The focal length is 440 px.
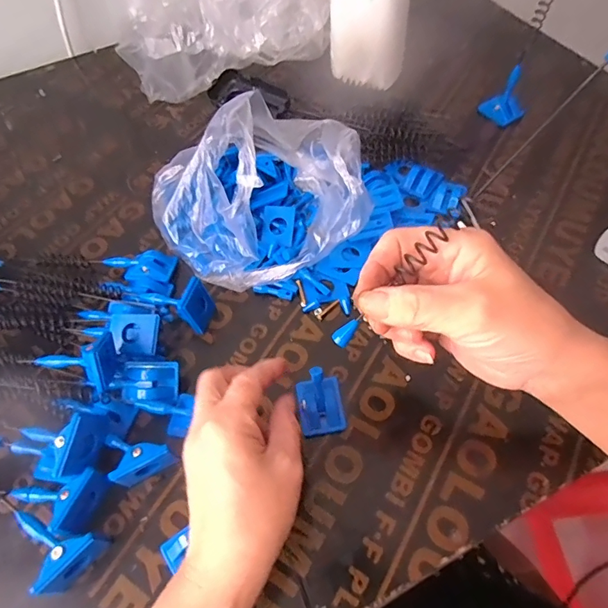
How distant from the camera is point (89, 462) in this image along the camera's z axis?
316 millimetres

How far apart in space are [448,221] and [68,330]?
0.377 m

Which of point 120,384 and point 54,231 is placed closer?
point 120,384

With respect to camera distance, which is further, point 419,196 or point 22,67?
point 22,67

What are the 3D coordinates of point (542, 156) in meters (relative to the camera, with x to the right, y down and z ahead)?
(0.263, -0.162, 0.488)

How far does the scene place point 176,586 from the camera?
23.4 centimetres

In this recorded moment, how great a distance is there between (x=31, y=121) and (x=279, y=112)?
33.5 cm

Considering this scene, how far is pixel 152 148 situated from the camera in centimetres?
54.5

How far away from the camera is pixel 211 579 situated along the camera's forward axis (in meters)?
0.226

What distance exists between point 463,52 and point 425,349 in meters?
0.520

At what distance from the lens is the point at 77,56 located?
681mm

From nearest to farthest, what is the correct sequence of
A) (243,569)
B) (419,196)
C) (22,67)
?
(243,569) < (419,196) < (22,67)

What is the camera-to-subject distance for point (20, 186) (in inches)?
20.50

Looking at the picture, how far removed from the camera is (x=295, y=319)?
40.1 centimetres

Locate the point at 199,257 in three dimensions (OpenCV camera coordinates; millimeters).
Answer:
(-101, -45, 424)

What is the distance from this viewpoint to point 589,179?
467 millimetres

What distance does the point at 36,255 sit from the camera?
46.1 cm

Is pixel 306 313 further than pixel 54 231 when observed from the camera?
No

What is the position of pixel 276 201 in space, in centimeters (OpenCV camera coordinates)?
(-2.8, -10.4, 44.9)

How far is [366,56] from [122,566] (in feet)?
1.911

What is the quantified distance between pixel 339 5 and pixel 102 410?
1.686 feet

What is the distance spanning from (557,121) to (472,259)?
1.309 ft

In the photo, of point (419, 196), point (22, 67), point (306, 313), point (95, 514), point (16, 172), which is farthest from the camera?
point (22, 67)
